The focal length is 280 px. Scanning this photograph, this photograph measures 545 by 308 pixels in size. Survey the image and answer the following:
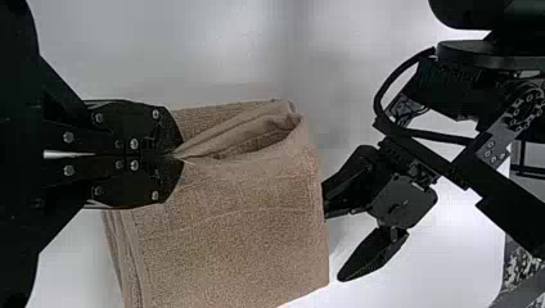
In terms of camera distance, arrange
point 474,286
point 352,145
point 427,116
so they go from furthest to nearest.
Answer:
1. point 474,286
2. point 427,116
3. point 352,145

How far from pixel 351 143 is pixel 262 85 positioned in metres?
0.137

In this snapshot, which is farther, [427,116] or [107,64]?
[427,116]

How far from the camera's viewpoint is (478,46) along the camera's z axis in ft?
0.745

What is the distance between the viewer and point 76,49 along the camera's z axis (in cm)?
20.4

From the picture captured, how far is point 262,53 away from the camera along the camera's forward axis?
0.905 ft

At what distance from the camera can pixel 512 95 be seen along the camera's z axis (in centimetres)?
20.7

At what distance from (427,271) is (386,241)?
0.697 feet

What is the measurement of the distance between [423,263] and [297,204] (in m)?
0.339

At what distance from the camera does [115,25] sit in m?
0.214

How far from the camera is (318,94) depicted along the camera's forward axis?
313 mm

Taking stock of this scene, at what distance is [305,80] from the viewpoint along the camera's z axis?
30.3cm

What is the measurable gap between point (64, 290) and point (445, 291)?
55.7 centimetres

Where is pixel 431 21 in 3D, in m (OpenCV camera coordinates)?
(0.220, -0.188, 0.394)

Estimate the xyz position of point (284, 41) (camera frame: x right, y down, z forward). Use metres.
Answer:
(0.008, -0.115, 0.287)

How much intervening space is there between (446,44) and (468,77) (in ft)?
0.119

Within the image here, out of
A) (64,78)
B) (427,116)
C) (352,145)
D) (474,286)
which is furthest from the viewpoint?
(474,286)

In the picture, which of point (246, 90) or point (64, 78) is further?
point (246, 90)

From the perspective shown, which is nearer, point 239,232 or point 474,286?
point 239,232

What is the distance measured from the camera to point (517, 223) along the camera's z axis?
0.176 metres

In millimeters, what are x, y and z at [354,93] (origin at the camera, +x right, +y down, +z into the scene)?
(94, -73, 339)

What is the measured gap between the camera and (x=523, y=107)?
21.0 centimetres

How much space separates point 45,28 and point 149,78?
0.072m
